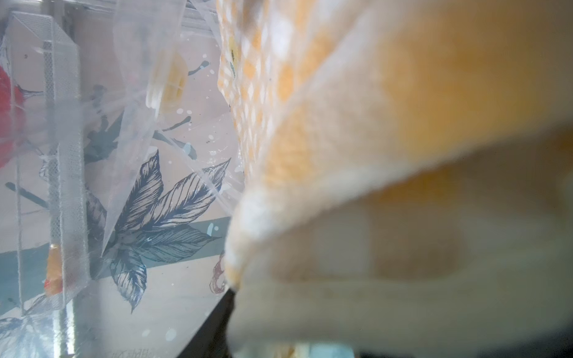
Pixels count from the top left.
measured depth of the spot at pixel <260, 99>: 147 millimetres
far object the spot at pixel <158, 336> vs the spot at pixel <77, 123>: the spot at pixel <158, 336>
camera depth of the spot at pixel <239, 97>: 220 millimetres
